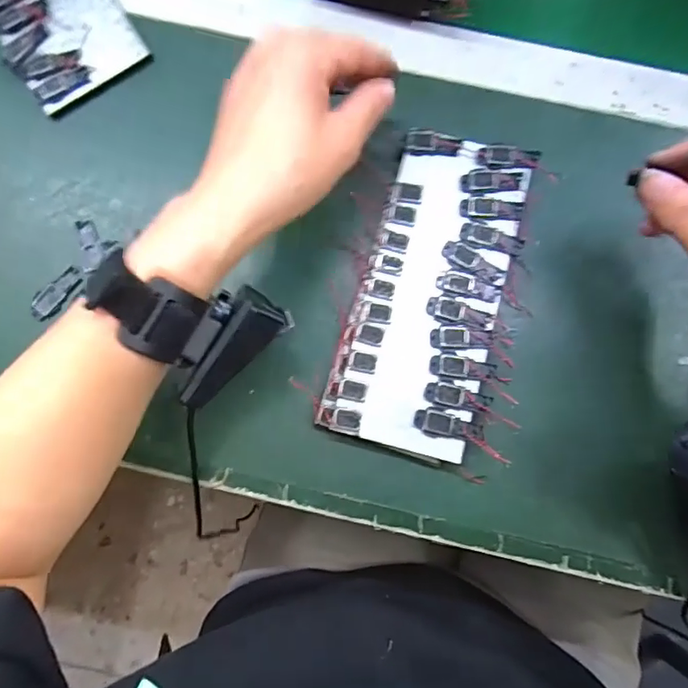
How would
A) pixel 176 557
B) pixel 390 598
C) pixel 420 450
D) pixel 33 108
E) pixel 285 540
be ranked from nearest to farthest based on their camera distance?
pixel 420 450 < pixel 33 108 < pixel 390 598 < pixel 285 540 < pixel 176 557

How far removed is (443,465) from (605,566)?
116mm

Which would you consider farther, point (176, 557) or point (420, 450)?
point (176, 557)

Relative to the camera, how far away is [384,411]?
32.5cm

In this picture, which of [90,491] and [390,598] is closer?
[90,491]

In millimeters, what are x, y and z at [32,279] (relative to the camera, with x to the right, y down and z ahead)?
(-204, -43, 350)

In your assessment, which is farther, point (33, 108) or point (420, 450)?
point (33, 108)

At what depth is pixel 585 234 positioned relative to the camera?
0.359 m

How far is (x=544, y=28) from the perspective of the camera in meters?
0.437

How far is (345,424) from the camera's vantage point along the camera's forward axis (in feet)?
1.049

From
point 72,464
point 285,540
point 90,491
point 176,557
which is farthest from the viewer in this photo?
point 176,557

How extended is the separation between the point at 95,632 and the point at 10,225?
0.947 meters

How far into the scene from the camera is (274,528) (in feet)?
1.626

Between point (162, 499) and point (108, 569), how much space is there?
15.9 centimetres

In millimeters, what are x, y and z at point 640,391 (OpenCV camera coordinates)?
(187, 30, 336)

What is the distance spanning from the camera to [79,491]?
0.263 metres

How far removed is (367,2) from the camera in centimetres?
37.0

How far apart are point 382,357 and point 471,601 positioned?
0.240m

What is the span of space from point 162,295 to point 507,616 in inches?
14.80

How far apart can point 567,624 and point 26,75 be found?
1.943 feet

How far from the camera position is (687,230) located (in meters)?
0.264

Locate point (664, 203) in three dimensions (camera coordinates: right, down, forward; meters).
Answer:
(0.160, -0.070, 0.267)

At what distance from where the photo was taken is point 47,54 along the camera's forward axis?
0.361m
